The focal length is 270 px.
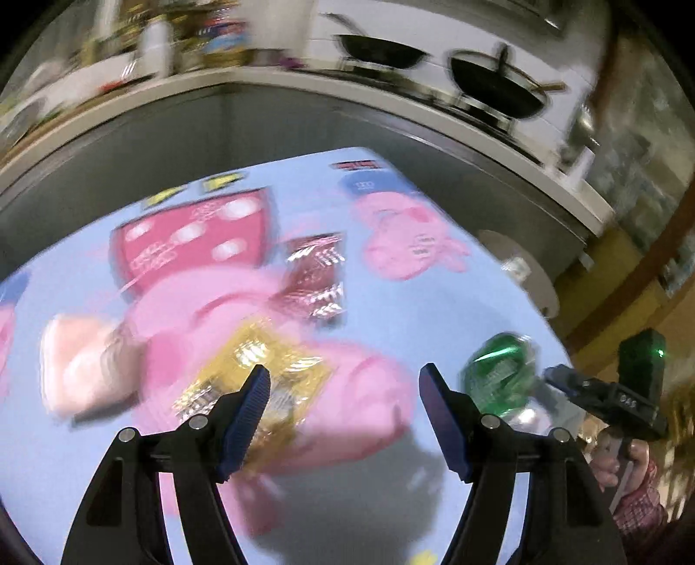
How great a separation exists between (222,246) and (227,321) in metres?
0.09

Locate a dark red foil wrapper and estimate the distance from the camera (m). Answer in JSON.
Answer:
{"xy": [319, 278], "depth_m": 0.231}

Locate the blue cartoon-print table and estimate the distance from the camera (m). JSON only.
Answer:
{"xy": [435, 304], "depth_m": 0.272}

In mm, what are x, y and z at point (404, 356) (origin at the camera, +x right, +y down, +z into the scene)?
(54, 52, 228)

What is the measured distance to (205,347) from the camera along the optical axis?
0.19 m

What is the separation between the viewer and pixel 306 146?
2.109 ft

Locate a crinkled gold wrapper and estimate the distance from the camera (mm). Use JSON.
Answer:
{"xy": [295, 368], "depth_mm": 198}

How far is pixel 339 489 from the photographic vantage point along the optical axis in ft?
0.50

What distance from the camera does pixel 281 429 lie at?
168mm

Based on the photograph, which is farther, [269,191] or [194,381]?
[269,191]

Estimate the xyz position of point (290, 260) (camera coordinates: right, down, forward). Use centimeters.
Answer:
(-5.3, -3.7, 26.1)

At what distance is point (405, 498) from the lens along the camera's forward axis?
155 millimetres

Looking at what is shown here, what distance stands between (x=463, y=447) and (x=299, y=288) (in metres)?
0.19

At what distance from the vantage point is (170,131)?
505mm

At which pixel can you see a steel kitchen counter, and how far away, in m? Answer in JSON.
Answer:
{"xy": [304, 83], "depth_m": 0.508}

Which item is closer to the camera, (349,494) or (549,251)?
(349,494)

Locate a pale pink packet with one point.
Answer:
[83, 365]

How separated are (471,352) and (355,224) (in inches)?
7.84

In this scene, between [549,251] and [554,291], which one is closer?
[554,291]

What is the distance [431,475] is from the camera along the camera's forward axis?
6.66 inches

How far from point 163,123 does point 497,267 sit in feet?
2.69

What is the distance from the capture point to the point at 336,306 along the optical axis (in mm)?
221
